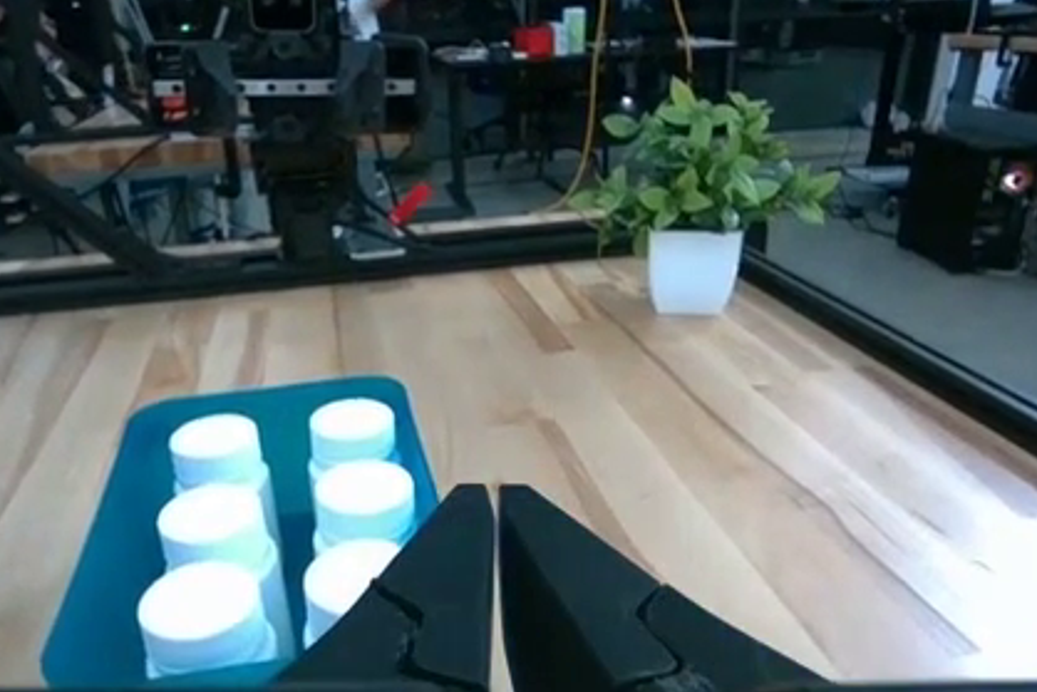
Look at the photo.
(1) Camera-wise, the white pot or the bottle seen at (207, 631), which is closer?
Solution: the bottle
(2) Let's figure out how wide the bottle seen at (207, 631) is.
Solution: 3.3 centimeters
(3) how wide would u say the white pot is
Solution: 6.3 centimeters
